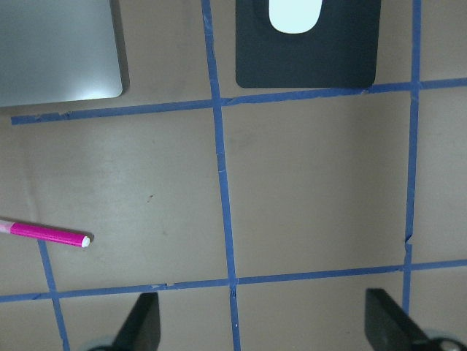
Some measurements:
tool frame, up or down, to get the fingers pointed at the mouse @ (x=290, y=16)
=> up
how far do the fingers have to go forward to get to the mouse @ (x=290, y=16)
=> ~240 mm
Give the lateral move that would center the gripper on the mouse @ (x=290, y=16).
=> right: 49 mm
